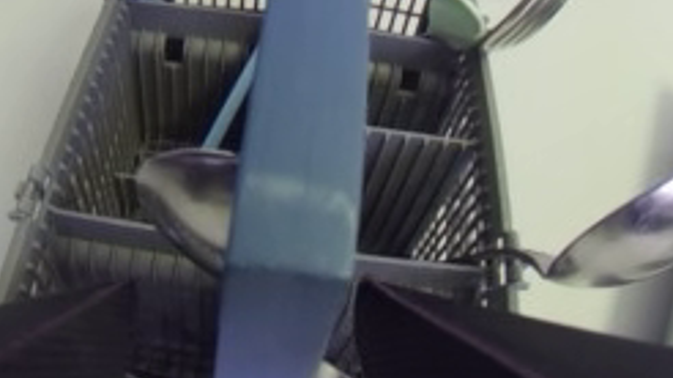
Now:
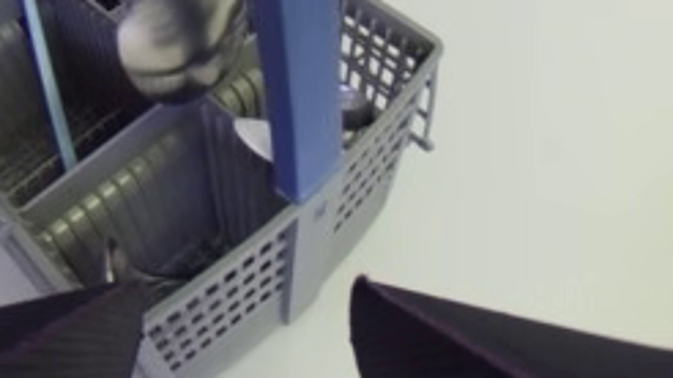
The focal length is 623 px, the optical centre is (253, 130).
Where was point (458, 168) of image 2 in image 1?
hidden
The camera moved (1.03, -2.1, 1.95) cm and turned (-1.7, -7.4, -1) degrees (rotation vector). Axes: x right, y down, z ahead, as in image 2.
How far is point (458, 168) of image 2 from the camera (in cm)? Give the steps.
Same point in image 1: hidden, so can't triangulate
Depth: about 32.0 cm
